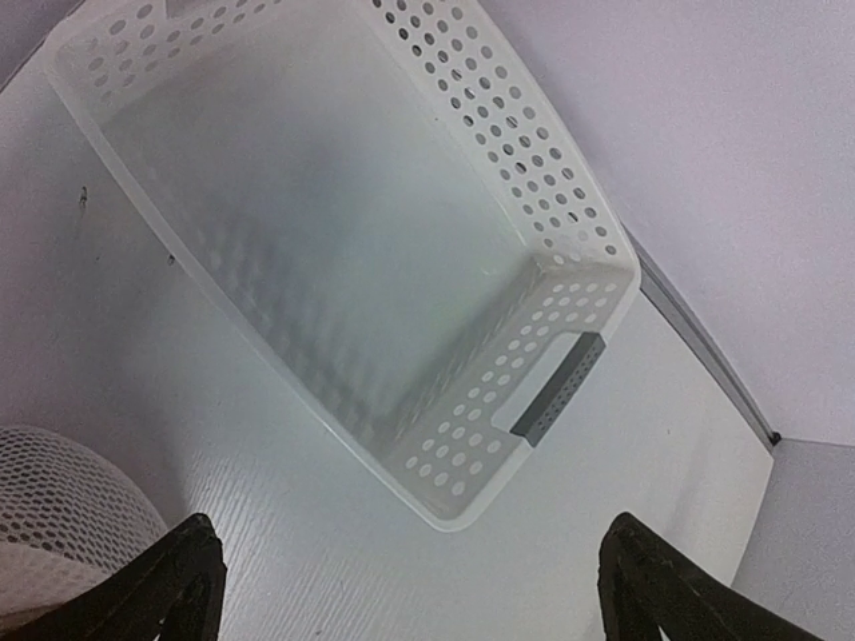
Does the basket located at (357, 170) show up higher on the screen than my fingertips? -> yes
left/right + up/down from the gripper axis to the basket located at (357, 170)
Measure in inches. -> 1.4 in to the left, 2.0 in up
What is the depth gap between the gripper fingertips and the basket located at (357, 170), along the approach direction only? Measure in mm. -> about 221 mm
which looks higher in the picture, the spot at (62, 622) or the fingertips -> the fingertips
